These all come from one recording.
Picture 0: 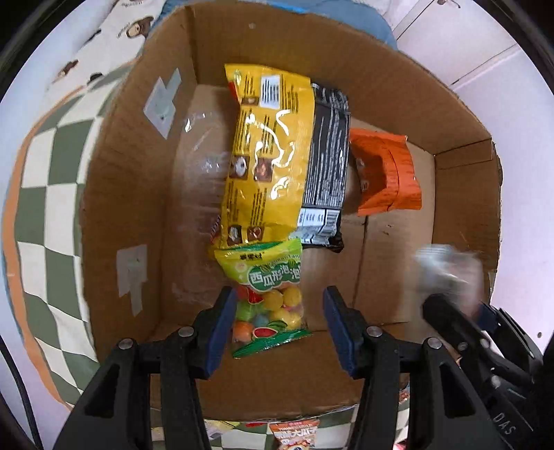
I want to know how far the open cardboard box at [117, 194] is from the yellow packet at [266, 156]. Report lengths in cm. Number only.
10.2

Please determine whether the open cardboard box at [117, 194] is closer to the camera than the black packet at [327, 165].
yes

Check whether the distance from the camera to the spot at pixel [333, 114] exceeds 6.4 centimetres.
yes

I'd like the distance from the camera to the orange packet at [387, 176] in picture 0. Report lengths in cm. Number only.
16.7

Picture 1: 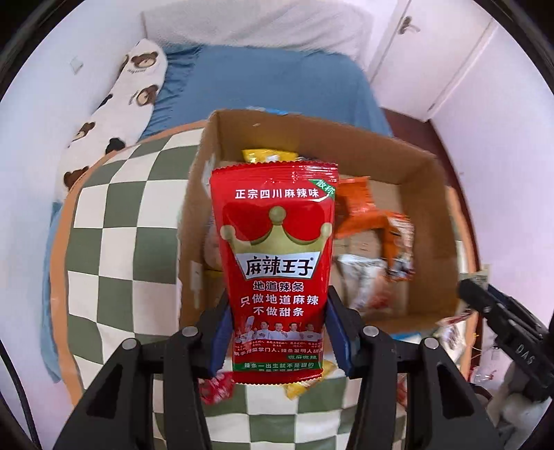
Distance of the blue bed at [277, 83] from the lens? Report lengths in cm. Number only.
91.5

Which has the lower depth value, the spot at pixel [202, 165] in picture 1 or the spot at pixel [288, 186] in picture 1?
spot at pixel [288, 186] in picture 1

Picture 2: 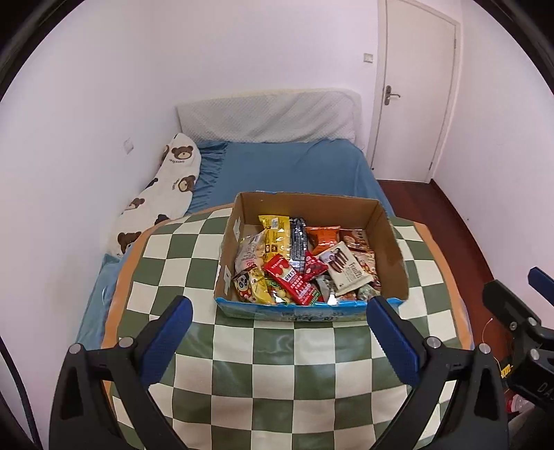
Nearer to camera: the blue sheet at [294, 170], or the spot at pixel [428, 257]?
spot at pixel [428, 257]

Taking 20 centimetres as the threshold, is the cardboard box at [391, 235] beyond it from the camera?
yes

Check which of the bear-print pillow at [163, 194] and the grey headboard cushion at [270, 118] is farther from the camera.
grey headboard cushion

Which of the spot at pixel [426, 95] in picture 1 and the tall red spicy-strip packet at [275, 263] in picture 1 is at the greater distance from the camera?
spot at pixel [426, 95] in picture 1

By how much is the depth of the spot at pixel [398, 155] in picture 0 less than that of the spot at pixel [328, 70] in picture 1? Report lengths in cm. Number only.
80.8

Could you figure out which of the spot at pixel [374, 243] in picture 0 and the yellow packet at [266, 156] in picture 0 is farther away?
spot at pixel [374, 243] in picture 0

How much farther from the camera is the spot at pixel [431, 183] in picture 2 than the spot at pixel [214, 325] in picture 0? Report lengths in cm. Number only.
193.5

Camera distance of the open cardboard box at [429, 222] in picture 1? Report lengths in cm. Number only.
27.3

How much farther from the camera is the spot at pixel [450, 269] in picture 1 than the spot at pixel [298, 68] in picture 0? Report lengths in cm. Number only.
8.9

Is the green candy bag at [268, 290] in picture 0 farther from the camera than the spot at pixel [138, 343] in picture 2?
yes

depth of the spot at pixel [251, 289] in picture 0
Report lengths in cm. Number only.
15.5

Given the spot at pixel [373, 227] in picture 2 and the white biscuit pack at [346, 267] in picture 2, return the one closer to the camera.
white biscuit pack at [346, 267] in picture 2

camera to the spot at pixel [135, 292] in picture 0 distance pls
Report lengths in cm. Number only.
12.1

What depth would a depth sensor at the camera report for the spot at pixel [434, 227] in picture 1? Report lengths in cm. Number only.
26.4

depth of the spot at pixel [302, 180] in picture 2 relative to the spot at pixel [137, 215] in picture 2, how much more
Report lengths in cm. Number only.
32.6

